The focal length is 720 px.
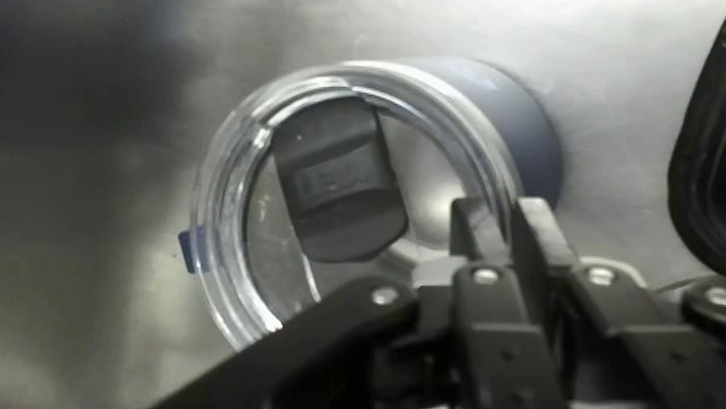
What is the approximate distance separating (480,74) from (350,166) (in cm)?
8.9

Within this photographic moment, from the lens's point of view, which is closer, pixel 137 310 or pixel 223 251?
pixel 223 251

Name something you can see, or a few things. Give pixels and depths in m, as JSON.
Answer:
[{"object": "lid", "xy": [338, 180], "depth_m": 0.197}]

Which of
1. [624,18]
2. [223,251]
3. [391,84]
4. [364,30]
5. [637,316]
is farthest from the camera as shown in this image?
[364,30]

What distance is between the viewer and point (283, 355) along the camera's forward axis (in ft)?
0.347

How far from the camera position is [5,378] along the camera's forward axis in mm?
308

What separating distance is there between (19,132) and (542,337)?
235 millimetres

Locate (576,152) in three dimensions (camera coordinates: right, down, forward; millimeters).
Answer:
(83, -20, 278)

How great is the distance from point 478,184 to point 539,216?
1.29 inches

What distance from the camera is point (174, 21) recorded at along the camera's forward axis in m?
0.322

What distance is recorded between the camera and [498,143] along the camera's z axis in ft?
0.635

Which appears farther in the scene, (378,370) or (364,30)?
(364,30)

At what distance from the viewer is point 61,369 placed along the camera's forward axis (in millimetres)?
341

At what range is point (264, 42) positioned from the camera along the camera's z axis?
319mm

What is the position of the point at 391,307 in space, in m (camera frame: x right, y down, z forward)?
(0.005, 0.017, 0.118)

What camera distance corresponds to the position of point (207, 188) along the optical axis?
0.684 ft

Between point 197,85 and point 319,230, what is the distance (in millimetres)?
159

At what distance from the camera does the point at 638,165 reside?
270mm
